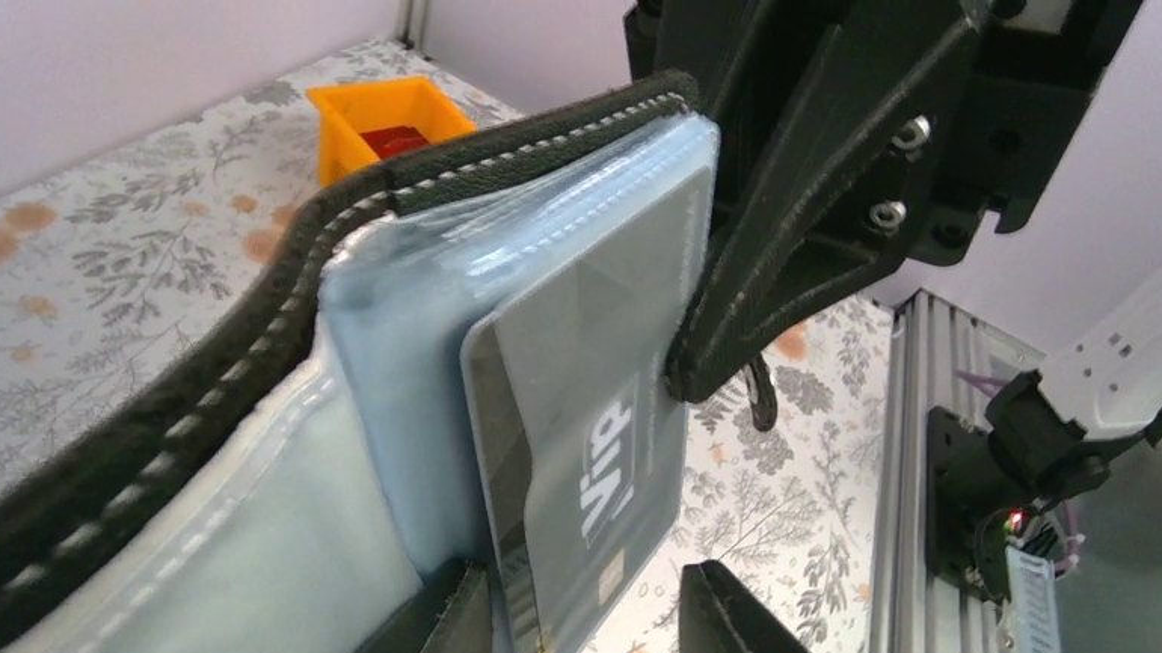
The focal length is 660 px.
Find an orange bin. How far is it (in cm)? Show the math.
Pixel: (388, 104)
Opposite edges: (320, 136), (464, 115)
Size in pixels = √((464 - 320)² + (136 - 115)²) = 146 px
True size ≈ 12.7 cm
Distance = focal length × true size / size in pixels = 660 × 12.7 / 146 = 57.4 cm
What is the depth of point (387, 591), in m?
0.08
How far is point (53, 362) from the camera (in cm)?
40.5
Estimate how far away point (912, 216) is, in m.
0.14
